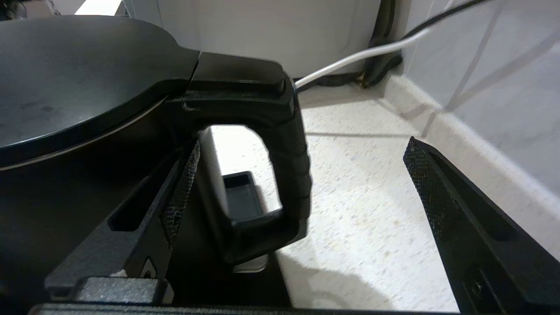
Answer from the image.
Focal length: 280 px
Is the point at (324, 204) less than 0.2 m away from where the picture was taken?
no
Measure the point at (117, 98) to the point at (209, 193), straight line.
0.069 m
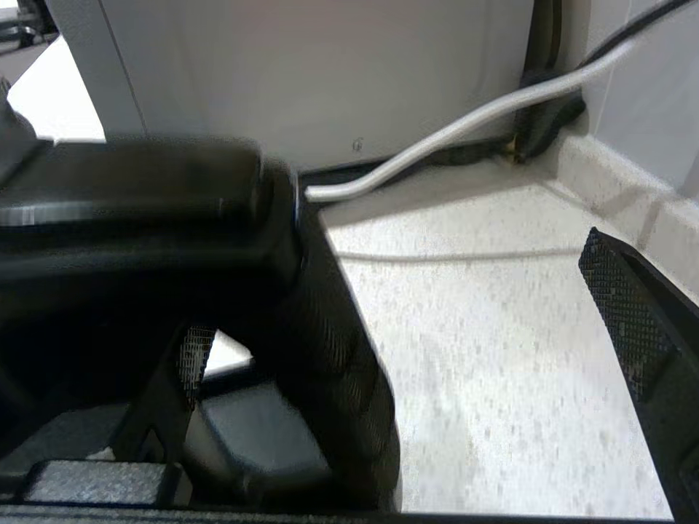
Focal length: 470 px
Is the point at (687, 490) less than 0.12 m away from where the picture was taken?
yes
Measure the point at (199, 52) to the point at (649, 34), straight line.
0.306 m
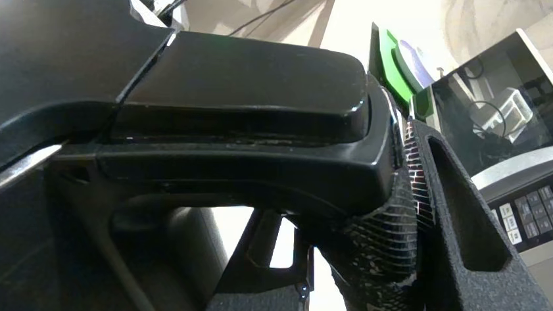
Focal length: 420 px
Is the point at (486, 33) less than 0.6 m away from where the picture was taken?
no
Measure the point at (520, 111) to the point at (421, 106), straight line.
0.245 m
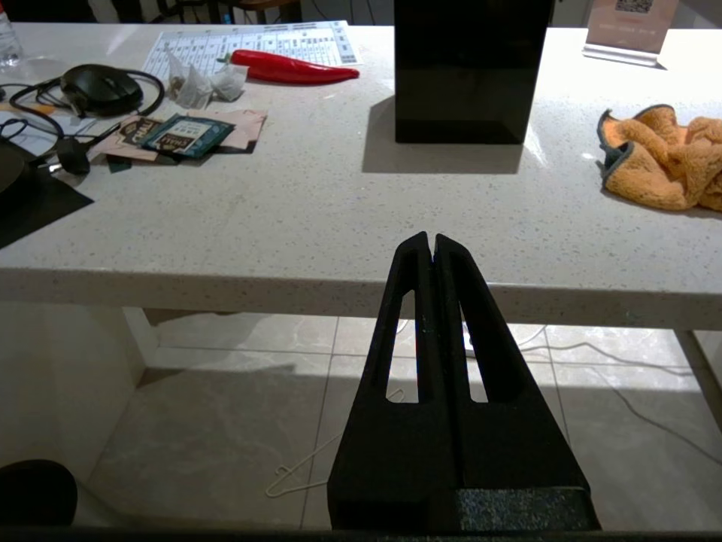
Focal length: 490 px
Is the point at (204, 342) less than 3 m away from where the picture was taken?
yes
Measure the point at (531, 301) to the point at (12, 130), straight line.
0.555 m
